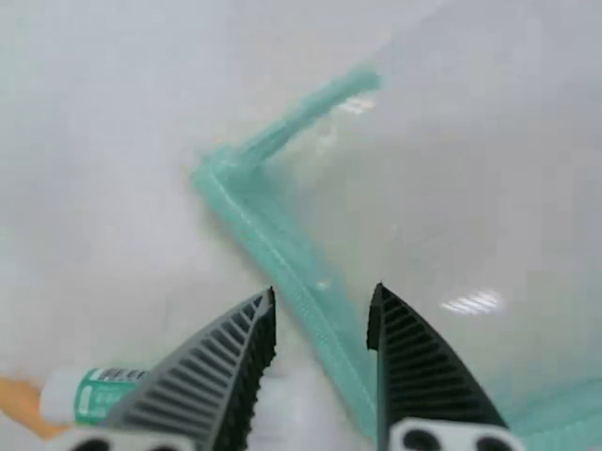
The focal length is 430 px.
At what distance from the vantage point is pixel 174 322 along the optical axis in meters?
0.136

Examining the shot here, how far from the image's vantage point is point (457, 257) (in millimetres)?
131

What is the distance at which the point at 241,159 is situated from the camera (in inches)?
5.17

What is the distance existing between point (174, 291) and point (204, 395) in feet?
0.173

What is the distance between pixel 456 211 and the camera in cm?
12.7

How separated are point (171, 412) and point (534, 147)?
0.114 meters

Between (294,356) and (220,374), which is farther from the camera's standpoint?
(294,356)

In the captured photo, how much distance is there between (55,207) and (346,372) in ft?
0.344

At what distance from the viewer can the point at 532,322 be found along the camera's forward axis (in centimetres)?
13.2

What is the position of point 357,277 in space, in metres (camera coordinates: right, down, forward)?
(0.021, 0.018, 0.136)

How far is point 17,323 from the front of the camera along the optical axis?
0.463 ft

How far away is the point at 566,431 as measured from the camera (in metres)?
0.134

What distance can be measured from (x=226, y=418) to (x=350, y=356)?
63 mm

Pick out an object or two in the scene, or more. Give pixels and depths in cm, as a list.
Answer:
- pouch [273, 245]: 13.3 cm

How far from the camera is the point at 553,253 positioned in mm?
126

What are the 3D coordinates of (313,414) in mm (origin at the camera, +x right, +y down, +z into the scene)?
(7, 63, 140)

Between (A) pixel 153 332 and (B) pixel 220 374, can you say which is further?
(A) pixel 153 332
